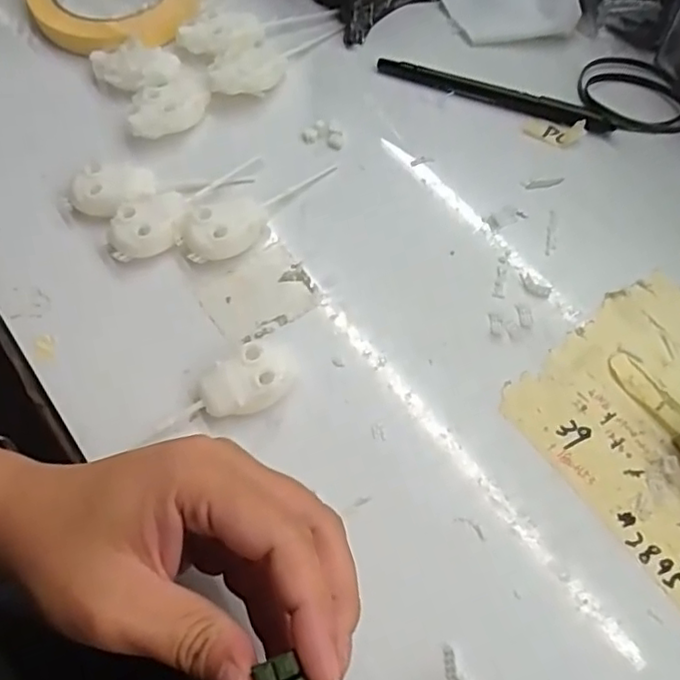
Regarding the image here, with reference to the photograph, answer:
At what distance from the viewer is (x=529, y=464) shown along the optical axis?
11.38 inches

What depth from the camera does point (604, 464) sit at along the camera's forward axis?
28.7cm

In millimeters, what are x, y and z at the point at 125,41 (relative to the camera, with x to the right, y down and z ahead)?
(-132, -184, 388)

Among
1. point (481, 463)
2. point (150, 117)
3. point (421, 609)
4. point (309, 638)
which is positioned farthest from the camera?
point (150, 117)

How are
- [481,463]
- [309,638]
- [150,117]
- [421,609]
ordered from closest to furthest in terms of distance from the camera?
[309,638]
[421,609]
[481,463]
[150,117]

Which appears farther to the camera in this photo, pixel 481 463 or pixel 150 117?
pixel 150 117

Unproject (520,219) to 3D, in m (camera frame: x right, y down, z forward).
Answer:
(0.099, -0.066, 0.348)

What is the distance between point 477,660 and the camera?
25.2cm

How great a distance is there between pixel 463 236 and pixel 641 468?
0.475 ft

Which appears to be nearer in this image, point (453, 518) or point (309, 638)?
point (309, 638)

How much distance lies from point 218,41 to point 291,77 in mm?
50

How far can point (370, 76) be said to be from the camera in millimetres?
391

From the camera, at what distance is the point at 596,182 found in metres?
0.359

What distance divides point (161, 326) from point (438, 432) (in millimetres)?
147

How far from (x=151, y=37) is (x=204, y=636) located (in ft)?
1.176

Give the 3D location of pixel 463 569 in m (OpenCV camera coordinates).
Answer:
(0.053, 0.098, 0.268)

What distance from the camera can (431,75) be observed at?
384 mm

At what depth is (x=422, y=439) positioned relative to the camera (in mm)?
292

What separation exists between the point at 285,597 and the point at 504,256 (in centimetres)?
22.2

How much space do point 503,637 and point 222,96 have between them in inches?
12.63

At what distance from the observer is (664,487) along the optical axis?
11.11 inches

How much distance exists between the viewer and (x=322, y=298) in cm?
32.5
